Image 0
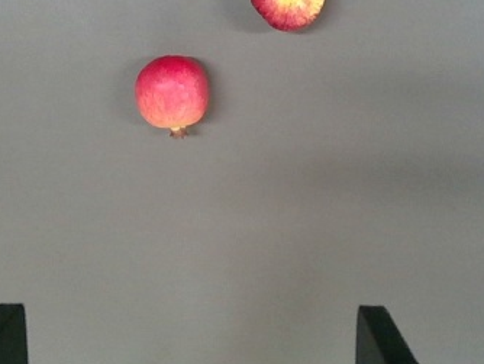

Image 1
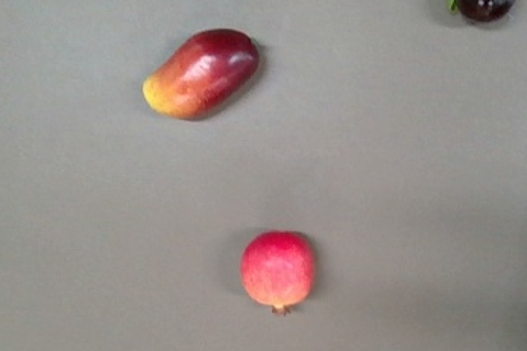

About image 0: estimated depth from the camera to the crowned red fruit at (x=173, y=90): 57 cm
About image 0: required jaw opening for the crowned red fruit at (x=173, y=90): 8 cm
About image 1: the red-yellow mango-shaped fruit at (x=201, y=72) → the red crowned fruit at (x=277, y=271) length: 21 cm
